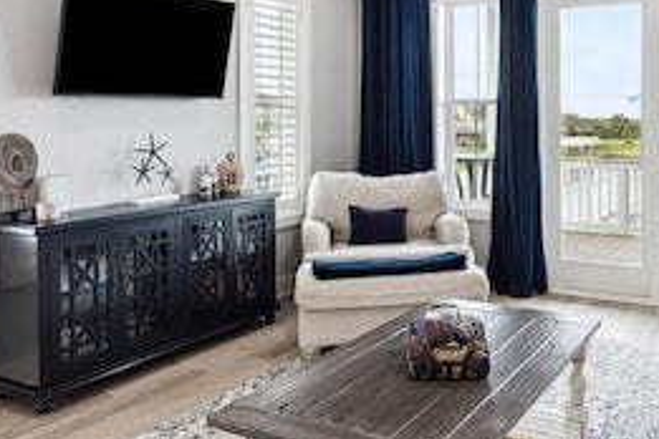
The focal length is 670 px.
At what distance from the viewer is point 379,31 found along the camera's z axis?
16.9 ft

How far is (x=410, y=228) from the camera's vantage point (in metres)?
4.45

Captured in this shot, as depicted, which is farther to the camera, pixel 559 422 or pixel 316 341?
pixel 316 341

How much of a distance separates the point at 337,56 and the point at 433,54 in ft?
2.58

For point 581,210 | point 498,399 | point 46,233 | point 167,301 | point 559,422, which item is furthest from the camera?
point 581,210

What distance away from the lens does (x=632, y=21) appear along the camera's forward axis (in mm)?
4174

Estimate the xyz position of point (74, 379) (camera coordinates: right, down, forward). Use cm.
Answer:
(-108, 67, 342)

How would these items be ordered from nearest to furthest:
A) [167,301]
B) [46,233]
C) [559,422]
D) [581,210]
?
[559,422]
[46,233]
[167,301]
[581,210]

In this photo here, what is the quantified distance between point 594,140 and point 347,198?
180 cm

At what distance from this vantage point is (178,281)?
3.83m

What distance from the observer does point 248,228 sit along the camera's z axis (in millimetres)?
4234

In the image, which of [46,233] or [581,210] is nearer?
[46,233]

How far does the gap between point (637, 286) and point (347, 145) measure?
99.0 inches

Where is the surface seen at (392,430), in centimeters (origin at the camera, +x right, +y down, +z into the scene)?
(19, 55, 191)

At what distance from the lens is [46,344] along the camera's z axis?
3300 mm

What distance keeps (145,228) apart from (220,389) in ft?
2.87

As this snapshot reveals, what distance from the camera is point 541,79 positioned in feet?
15.0

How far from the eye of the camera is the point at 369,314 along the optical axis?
12.3ft

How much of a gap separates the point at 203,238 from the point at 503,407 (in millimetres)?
2324

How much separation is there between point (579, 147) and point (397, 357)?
2.82 metres

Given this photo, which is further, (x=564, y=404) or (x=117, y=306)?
(x=117, y=306)

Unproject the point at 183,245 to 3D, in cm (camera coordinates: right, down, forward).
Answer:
(-73, 11, 383)

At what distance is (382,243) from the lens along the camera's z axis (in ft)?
13.9
